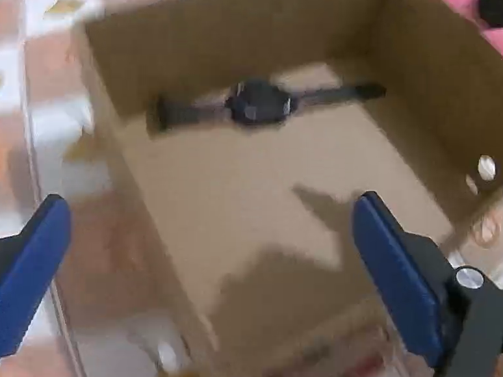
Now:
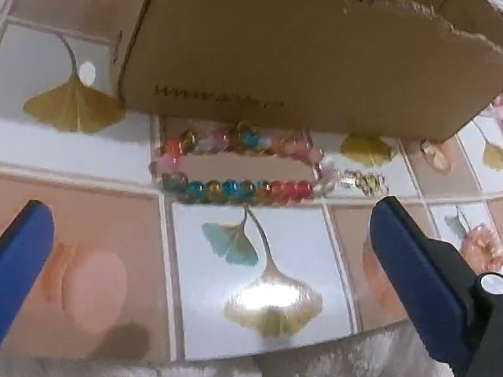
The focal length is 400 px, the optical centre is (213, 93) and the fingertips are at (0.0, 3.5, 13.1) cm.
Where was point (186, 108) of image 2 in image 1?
[259, 355]
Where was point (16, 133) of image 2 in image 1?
out of view
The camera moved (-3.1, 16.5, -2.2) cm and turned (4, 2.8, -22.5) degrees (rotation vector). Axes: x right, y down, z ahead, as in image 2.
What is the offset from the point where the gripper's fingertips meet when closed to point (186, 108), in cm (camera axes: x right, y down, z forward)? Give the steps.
Match in image 1: (259, 355)
Lens distortion: too large to triangulate
Estimated depth ~ 21.4 cm
Right of the camera = (x - centre x) * depth / focal length = (186 - 213) * 21.4 / 400 = -1.4 cm
Down from the camera = (y - centre y) * depth / focal length = (108 - 93) * 21.4 / 400 = 0.8 cm
From the fingertips = (right, down, depth) - fingertips = (-1.4, 0.8, 21.4) - (0.0, 3.5, 13.1) = (-1.4, -2.7, 8.3) cm
If I closed now, would that point be between the fingertips? no
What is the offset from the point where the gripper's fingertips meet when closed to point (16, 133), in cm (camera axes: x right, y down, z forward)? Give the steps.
Match in image 1: out of view, so can't triangulate
Estimated depth ~ 17.2 cm
Right of the camera ~ -9.3 cm
Down from the camera ~ 1.9 cm
From the fingertips = (right, down, depth) - fingertips = (-9.3, 1.9, 17.2) - (0.0, 3.5, 13.1) = (-9.3, -1.6, 4.1) cm
If I closed now, would that point be between the fingertips? no
